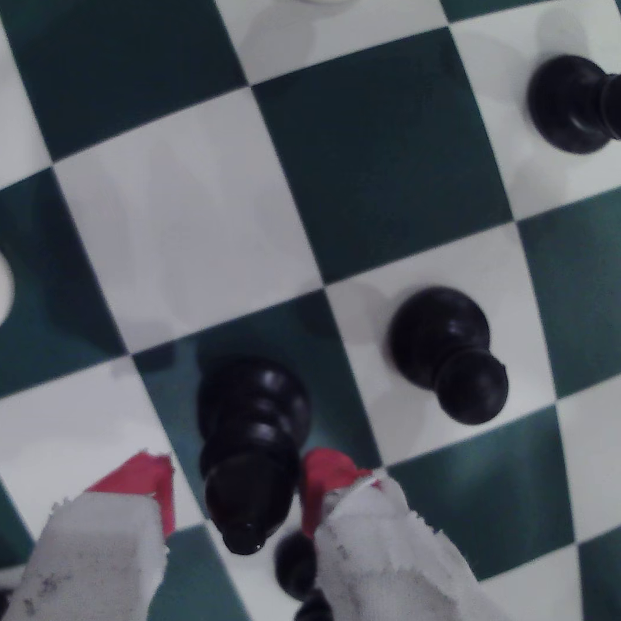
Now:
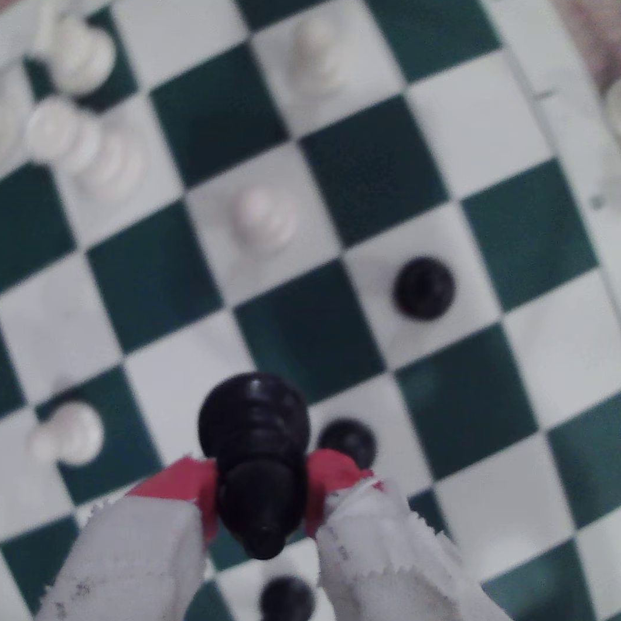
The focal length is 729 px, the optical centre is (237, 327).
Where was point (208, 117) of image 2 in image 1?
out of view
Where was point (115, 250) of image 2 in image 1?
out of view
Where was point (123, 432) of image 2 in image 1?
[42, 287]
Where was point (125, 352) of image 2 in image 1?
[51, 154]
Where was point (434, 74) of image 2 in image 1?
out of view
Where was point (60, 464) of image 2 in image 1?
out of view
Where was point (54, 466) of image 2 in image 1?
out of view
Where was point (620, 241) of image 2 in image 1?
out of view
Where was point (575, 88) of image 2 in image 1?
out of view
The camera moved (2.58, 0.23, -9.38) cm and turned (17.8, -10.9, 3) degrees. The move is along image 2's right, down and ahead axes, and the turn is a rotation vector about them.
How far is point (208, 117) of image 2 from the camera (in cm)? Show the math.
In image 1: out of view, so can't triangulate
Depth by eye ≈ 22.0 cm
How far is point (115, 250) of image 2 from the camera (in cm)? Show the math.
In image 1: out of view, so can't triangulate
Depth by eye ≈ 22.6 cm
